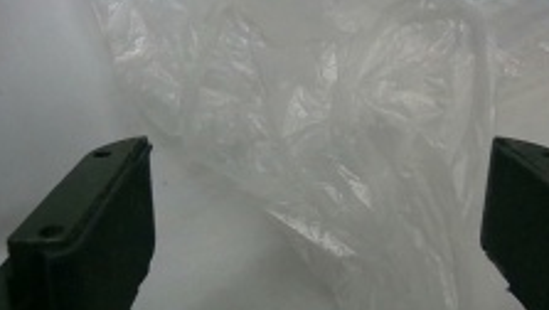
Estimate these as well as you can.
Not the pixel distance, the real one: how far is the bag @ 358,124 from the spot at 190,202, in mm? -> Approximately 55mm.
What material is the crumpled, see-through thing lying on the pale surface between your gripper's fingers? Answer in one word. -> Plastic
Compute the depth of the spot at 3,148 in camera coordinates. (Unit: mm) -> Approximately 158mm.
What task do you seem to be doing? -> Reaching to grasp a plastic bag
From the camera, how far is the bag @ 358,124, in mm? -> Approximately 162mm.
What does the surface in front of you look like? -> It is a plain, pale grey or white surface.
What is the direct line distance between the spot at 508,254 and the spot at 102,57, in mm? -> Approximately 137mm.
